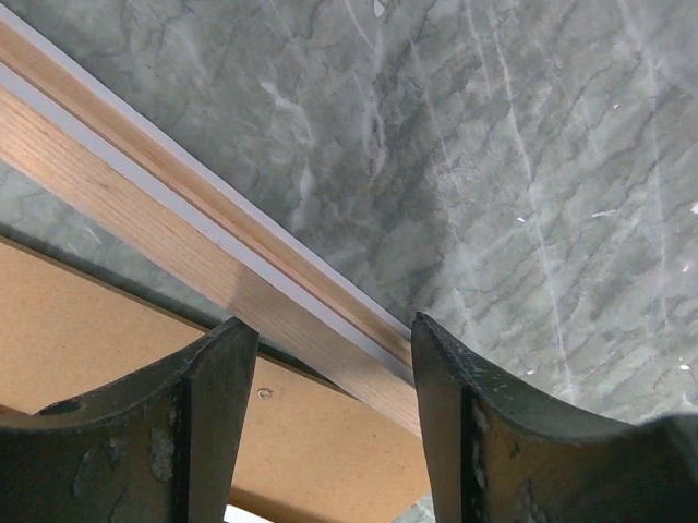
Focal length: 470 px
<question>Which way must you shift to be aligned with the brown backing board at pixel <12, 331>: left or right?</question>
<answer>left</answer>
